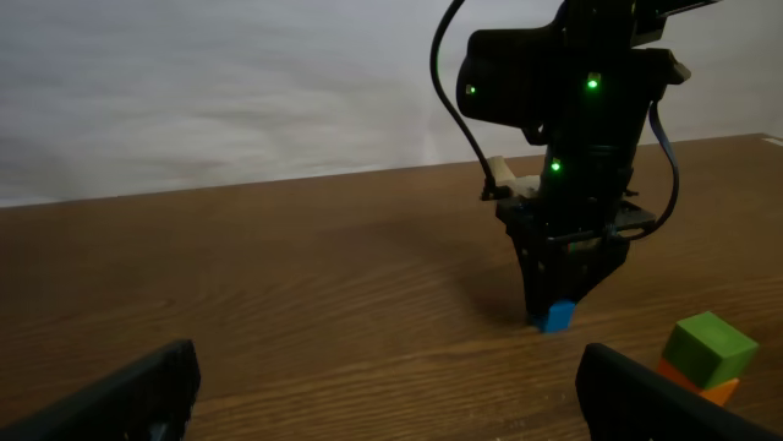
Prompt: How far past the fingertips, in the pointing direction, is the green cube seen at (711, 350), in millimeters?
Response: 97 millimeters

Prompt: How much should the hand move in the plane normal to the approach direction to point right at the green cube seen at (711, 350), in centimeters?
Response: Right by 17.9 centimeters, down by 8.6 centimeters

